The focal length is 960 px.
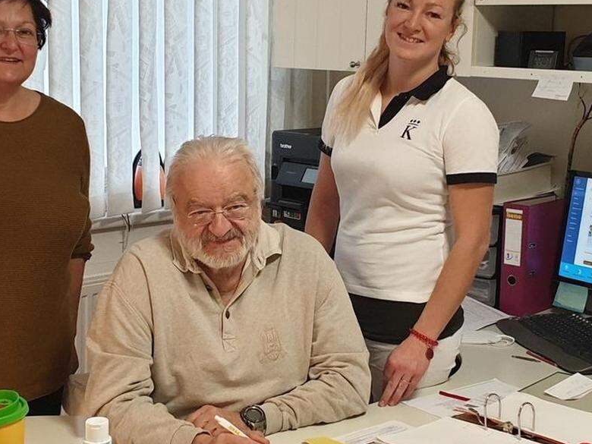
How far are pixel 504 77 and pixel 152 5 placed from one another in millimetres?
1076

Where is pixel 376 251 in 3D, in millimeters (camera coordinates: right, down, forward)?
(171, 63, 2078)

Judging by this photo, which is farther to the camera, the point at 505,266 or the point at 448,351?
the point at 505,266

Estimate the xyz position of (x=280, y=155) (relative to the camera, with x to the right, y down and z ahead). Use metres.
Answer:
(-0.05, -0.22, 3.20)

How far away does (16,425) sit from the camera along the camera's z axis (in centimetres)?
129

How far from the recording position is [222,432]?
1.59 metres

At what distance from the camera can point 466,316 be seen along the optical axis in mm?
2657

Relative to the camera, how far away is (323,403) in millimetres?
1808

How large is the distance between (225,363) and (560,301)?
129 centimetres

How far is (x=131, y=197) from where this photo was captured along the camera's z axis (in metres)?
2.96

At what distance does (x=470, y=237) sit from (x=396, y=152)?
231mm

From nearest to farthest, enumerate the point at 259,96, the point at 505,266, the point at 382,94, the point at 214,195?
the point at 214,195 → the point at 382,94 → the point at 505,266 → the point at 259,96

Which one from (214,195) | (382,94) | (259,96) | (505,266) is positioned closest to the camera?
(214,195)

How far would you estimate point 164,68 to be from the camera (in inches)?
118

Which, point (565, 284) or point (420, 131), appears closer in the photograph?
point (420, 131)

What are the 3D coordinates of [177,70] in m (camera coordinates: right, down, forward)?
(-0.38, -0.48, 3.03)

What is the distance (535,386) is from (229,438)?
0.78 m

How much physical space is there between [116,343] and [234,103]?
1.62 m

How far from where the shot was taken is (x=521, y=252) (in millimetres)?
2685

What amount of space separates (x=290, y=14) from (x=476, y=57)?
72 cm

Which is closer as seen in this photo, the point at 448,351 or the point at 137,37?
the point at 448,351

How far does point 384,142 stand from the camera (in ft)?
6.71

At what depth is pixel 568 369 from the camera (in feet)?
7.40
